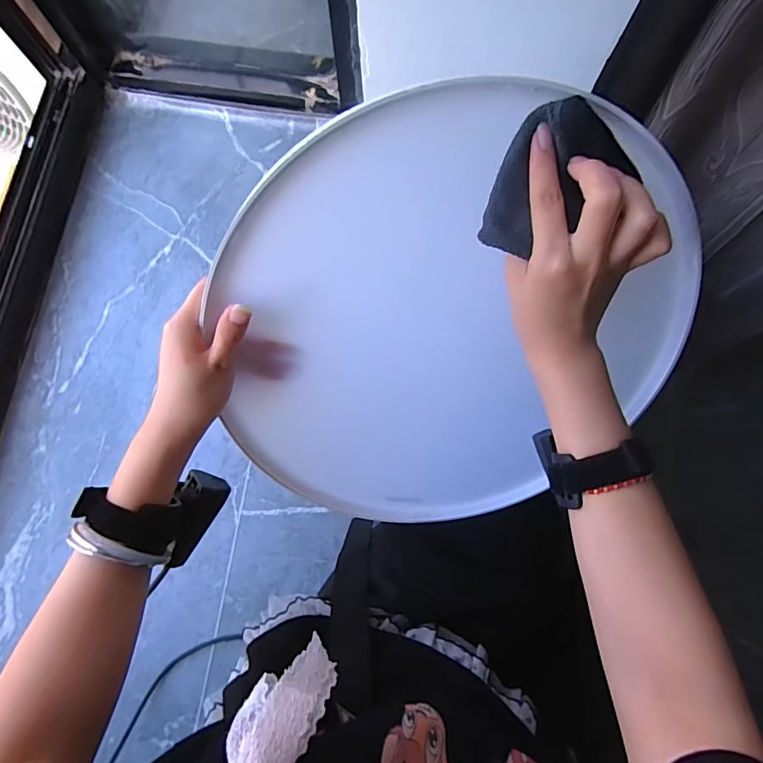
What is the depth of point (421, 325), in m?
0.34
